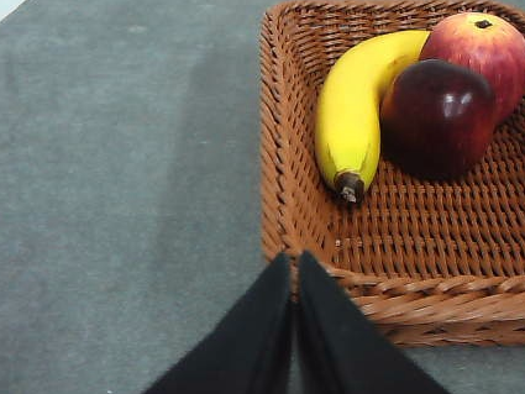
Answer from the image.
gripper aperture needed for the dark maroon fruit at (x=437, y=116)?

Just about 2.4 inches.

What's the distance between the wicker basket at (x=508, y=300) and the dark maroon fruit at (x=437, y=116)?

About 5.1 inches.

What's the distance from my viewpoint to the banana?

About 12.4 inches from the camera.

